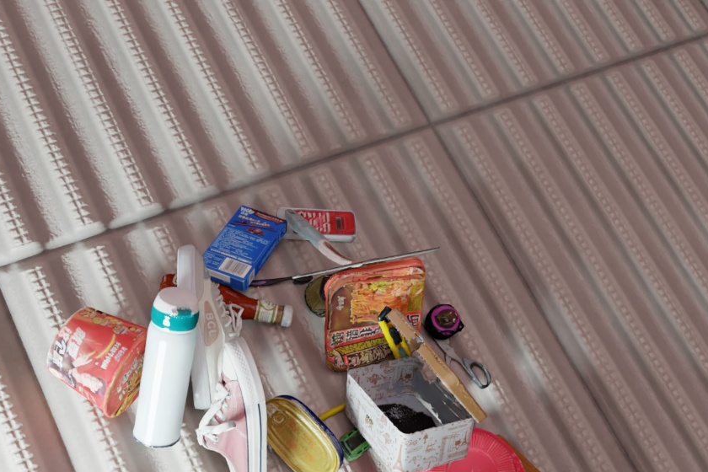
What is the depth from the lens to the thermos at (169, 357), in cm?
106.6
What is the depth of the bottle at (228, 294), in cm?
119.6
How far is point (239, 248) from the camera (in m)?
1.21
